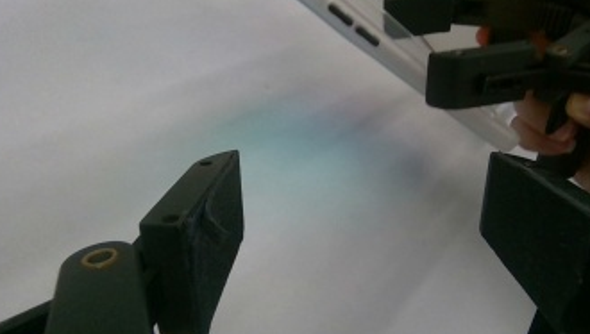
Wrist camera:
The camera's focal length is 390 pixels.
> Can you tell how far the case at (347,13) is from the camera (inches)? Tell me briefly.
The case at (347,13) has a depth from the camera of 5.6 inches.
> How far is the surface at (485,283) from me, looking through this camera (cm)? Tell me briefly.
Relative to the camera, the surface at (485,283) sits at a depth of 27.0 centimeters.
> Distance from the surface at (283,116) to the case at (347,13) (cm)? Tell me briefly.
Going straight from the case at (347,13) to the surface at (283,116) covers 11.2 centimeters.
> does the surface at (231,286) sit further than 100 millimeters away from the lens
Yes.
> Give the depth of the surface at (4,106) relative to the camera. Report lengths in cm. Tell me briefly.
The surface at (4,106) lies at roughly 18.0 centimeters from the camera.
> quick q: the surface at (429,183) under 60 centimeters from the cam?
Yes.
